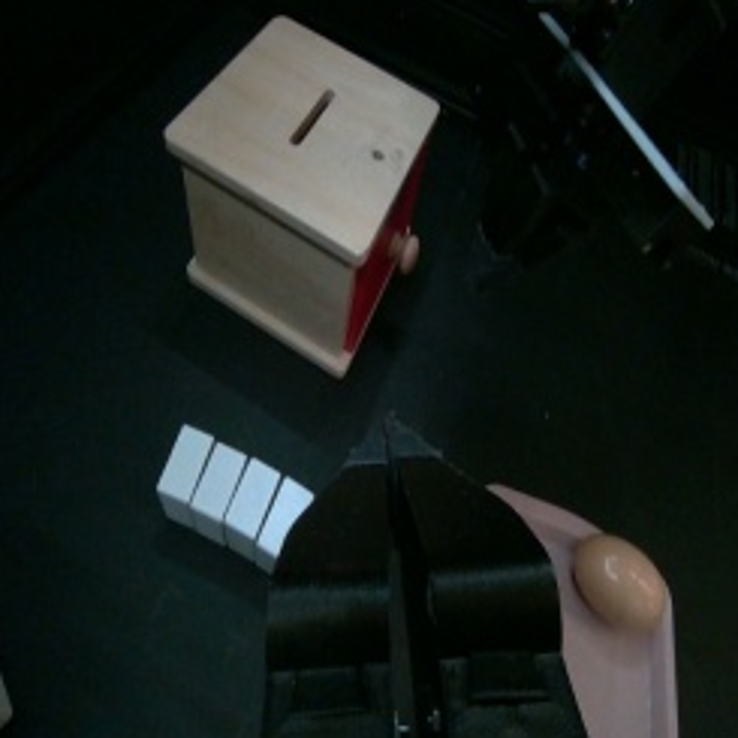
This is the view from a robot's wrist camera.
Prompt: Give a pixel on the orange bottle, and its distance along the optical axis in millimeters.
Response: not in the image

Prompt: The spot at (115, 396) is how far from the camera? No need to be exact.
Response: 346 millimetres

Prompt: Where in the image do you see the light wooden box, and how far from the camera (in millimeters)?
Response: (296, 152), 320 millimetres

